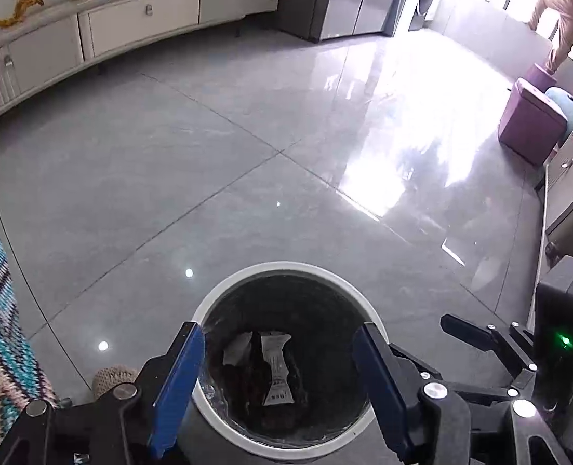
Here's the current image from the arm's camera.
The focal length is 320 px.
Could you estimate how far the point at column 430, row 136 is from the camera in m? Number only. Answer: 1.22
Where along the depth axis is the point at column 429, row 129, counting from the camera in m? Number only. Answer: 1.25
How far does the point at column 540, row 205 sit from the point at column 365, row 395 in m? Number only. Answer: 1.35
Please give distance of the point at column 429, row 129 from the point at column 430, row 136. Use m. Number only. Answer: 0.06
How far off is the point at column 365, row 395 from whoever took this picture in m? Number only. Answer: 0.34
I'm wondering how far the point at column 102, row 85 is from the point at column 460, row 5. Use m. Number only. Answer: 3.58
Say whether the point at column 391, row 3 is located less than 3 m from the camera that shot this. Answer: Yes
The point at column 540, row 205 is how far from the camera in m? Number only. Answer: 1.11
